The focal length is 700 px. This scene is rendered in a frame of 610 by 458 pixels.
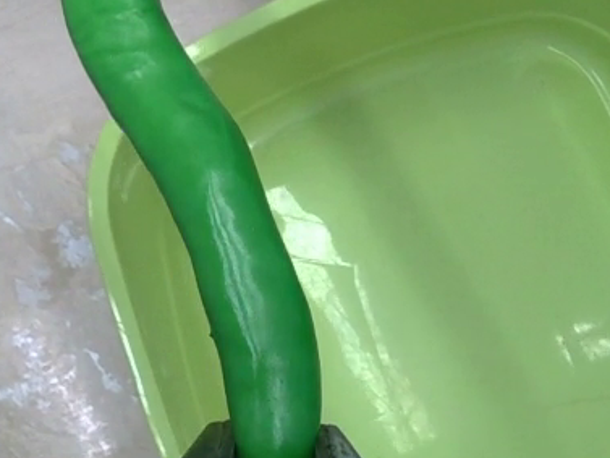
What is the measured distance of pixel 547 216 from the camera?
350 millimetres

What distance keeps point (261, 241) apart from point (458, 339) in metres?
0.23

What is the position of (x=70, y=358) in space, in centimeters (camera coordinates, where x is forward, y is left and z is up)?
(33.1, 11.2, -6.2)

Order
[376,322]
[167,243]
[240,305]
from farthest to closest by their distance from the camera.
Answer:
1. [376,322]
2. [167,243]
3. [240,305]

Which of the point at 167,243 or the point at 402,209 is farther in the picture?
the point at 402,209

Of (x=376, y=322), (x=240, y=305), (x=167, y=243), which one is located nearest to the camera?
(x=240, y=305)

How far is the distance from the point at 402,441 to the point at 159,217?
157 millimetres

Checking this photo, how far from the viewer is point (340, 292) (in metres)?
0.34

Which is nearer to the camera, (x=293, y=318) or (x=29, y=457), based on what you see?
(x=293, y=318)

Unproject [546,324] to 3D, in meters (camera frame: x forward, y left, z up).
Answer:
(0.346, -0.118, -0.047)

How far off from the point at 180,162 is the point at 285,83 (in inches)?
7.77

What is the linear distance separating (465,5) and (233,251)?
0.763 feet

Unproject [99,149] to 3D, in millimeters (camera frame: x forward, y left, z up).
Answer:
(259, 76, 29)

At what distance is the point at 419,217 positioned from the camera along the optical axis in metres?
0.35

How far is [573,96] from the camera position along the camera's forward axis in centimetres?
35.5

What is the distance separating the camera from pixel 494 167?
0.35 meters

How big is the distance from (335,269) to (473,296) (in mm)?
69

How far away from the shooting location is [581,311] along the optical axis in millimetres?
348

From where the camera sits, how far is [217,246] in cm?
12.9

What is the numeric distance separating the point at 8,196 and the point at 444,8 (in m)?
0.22

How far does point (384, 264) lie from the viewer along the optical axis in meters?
0.34

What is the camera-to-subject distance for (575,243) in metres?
0.35

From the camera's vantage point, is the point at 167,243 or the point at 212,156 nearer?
the point at 212,156
